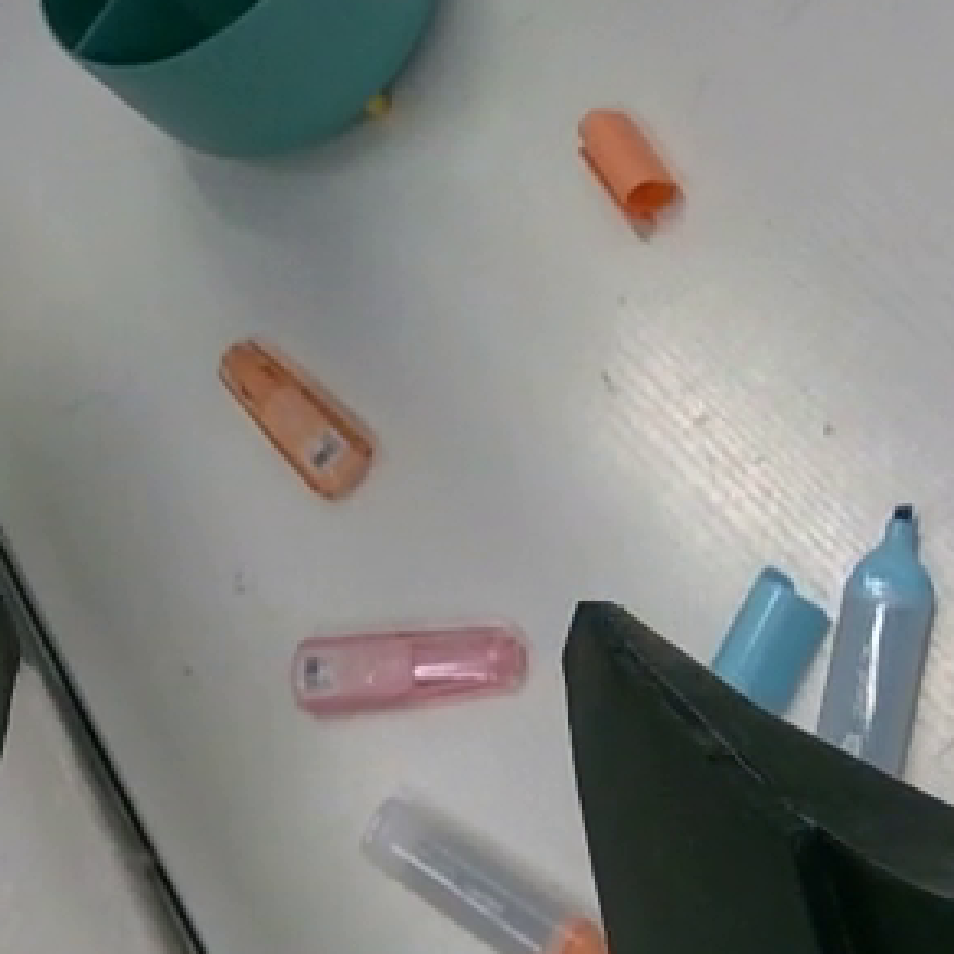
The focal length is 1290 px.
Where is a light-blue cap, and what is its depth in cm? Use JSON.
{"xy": [779, 628], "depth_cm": 37.8}
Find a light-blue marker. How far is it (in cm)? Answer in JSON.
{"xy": [887, 602], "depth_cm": 36.9}
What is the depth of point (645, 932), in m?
0.112
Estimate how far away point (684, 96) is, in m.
0.466
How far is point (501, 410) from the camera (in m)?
0.466
